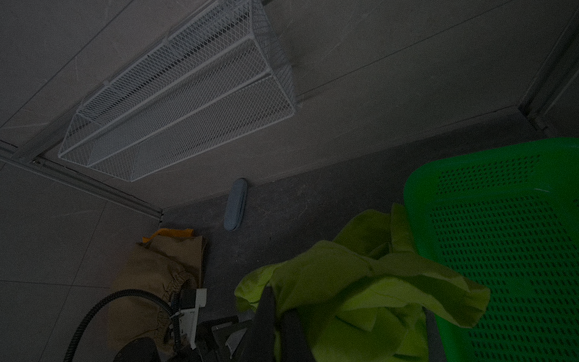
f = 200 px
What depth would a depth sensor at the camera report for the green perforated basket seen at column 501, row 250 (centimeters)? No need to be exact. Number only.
35
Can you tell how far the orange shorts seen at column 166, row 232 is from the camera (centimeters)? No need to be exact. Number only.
73
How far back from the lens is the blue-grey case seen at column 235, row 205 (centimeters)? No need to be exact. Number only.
63
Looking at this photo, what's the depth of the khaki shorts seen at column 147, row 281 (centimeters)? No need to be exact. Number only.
59
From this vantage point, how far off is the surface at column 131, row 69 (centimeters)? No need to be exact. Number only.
34
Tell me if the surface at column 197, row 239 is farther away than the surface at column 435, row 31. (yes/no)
Yes.
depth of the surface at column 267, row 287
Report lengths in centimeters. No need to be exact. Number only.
9
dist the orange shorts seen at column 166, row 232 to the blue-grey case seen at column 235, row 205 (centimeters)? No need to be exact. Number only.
30
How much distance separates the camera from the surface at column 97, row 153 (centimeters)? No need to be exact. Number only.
40
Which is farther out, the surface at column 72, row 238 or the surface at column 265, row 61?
surface at column 72, row 238
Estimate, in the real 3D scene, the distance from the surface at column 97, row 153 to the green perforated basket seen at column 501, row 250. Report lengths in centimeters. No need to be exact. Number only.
76
